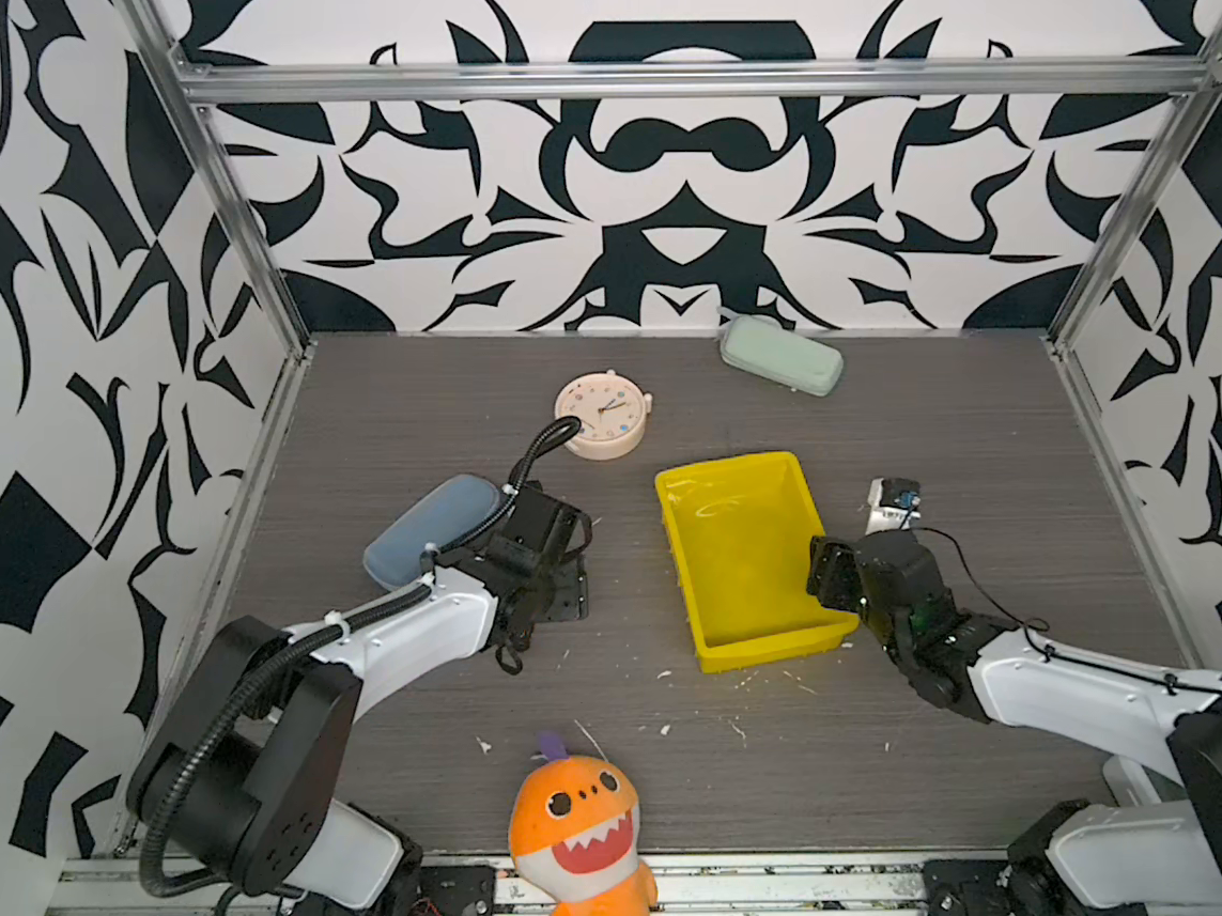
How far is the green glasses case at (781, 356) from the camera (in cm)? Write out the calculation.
Opposite edges: (721, 332), (841, 379)
Physical size ~ 18.8 cm
Apparent size = sqrt((841 - 721)**2 + (379 - 332)**2) = 129 px
Focal length ~ 810 px
Distance from the camera = focal length * physical size / apparent size = 810 * 18.8 / 129 = 118.0 cm
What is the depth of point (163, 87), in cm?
94.1
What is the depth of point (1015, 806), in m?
0.812
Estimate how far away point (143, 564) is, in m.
0.920
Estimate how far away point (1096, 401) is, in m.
1.213
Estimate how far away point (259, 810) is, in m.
0.434
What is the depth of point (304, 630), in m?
0.500
